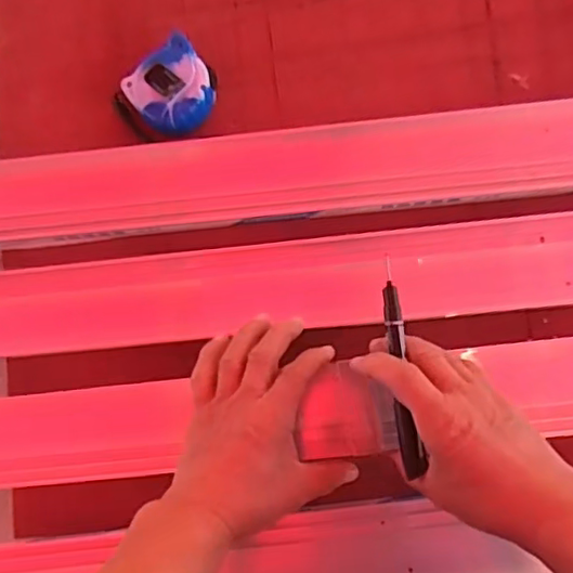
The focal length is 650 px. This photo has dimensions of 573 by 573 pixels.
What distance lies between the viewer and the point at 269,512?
42.7cm

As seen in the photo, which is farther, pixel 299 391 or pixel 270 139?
pixel 270 139

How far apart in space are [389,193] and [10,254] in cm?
32.8

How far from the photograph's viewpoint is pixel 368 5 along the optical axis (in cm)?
57.7

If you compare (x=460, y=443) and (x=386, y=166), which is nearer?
(x=460, y=443)

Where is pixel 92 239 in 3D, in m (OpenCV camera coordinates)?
(-0.164, -0.039, 0.545)

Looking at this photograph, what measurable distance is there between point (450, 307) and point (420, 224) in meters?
0.07

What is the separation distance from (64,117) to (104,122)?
0.127 feet

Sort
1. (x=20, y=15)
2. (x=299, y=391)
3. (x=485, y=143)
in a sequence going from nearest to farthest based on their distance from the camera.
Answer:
1. (x=299, y=391)
2. (x=485, y=143)
3. (x=20, y=15)

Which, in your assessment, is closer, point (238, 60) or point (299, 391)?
point (299, 391)

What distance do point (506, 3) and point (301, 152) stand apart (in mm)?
214

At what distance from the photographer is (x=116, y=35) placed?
589mm

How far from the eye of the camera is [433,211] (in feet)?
1.73

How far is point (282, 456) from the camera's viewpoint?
0.44m

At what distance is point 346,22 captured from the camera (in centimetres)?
57.7

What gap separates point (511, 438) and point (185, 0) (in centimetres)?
46.5

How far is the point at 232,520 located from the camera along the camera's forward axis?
1.348 feet

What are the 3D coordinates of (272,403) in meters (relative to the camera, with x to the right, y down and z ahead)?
(-0.010, 0.081, 0.449)

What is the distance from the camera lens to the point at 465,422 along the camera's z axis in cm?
40.0

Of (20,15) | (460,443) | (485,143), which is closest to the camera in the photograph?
(460,443)

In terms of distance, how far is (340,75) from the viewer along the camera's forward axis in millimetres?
568

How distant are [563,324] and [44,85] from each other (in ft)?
1.59

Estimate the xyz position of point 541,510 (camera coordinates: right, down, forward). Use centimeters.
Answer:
(14.5, 12.8, 37.8)
